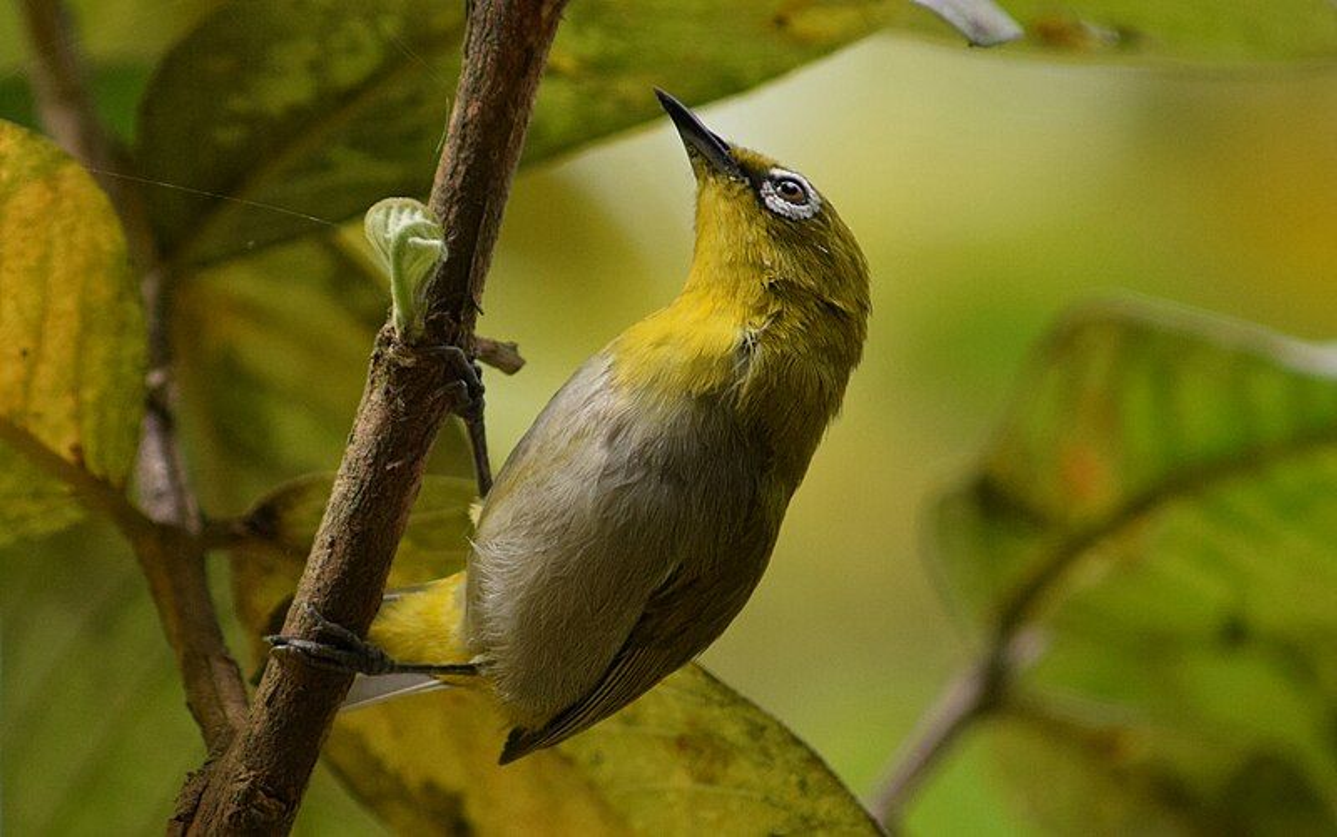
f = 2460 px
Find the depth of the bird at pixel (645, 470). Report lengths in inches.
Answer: 10.5 inches
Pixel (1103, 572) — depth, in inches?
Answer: 13.9 inches
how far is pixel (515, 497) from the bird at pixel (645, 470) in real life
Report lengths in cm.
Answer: 1.5 centimeters
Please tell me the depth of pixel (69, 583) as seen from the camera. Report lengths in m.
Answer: 0.275 meters
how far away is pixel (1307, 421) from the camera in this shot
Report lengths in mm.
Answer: 334 millimeters
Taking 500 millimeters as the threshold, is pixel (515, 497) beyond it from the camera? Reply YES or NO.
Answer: NO
